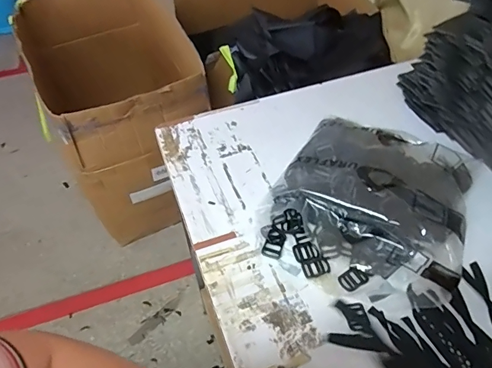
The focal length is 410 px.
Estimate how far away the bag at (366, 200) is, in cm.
57.9
